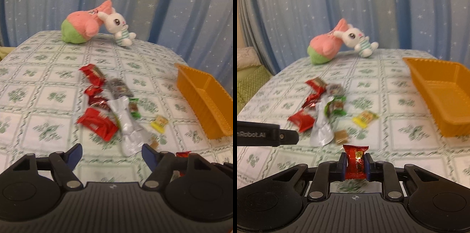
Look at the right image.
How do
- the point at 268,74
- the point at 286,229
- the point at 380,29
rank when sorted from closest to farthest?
the point at 286,229, the point at 380,29, the point at 268,74

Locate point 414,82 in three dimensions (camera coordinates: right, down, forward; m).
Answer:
(0.157, -0.090, 0.319)

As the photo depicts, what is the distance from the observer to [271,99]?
380 mm

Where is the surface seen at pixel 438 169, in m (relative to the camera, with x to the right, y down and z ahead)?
(0.121, 0.073, 0.151)

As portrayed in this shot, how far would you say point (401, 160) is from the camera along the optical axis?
0.572 ft

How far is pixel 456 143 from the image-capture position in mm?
175

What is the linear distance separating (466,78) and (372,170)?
39.1 centimetres

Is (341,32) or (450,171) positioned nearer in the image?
(450,171)

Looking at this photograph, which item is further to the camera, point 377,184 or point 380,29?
point 380,29

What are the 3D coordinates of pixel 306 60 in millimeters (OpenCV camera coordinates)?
(-268, -322, 685)

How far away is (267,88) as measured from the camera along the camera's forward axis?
45.6 cm

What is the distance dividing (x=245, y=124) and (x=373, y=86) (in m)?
0.306

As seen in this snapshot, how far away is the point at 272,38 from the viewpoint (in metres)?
0.980

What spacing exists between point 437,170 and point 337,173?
14.9cm

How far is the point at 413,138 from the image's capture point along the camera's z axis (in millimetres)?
200

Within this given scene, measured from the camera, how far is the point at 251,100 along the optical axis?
0.403 m

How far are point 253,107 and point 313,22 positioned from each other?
767 millimetres

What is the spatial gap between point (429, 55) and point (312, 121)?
62.8cm

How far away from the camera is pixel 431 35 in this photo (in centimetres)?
58.1

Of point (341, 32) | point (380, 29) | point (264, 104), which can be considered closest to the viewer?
point (264, 104)

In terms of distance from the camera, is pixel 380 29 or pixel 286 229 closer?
pixel 286 229

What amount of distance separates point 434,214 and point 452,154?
0.178 meters

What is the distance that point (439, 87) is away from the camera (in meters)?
0.313
